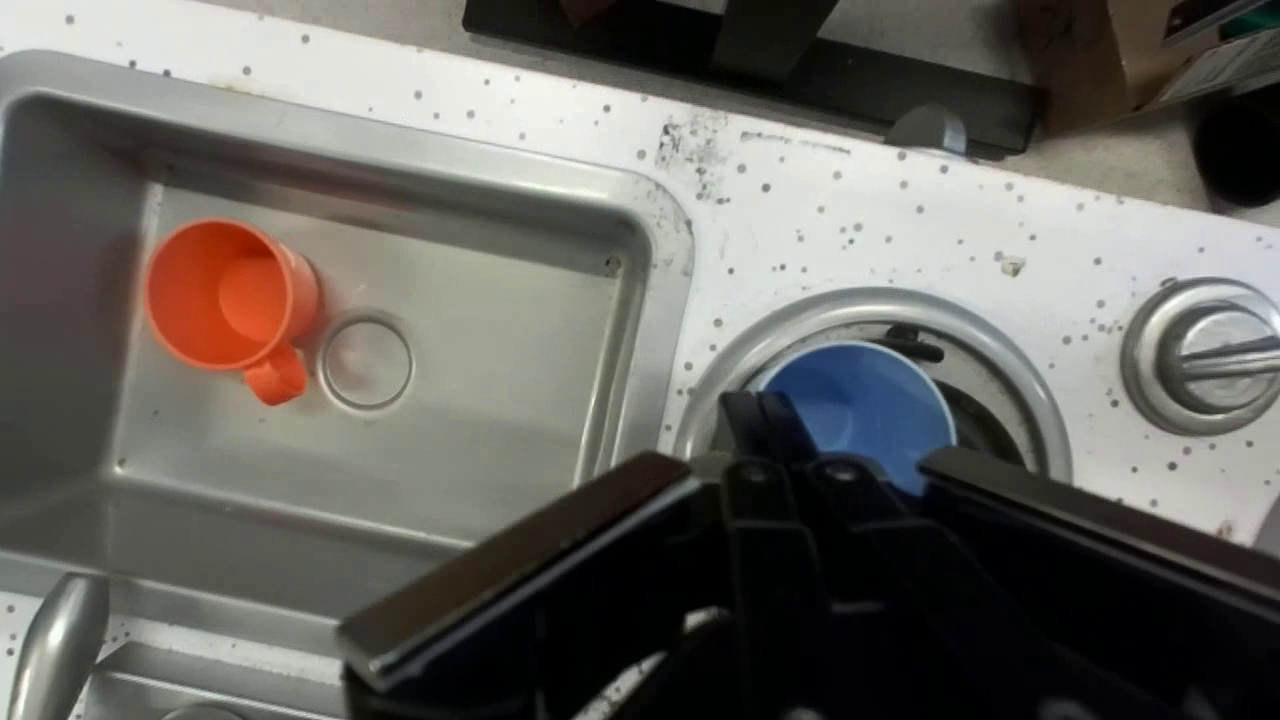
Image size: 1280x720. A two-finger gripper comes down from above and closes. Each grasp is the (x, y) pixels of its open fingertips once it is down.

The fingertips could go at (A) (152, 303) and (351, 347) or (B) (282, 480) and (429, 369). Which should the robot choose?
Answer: A

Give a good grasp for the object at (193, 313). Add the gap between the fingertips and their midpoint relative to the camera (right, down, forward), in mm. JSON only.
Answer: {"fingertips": [[241, 209], [256, 402]], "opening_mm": 81, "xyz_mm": [-165, -23, 311]}

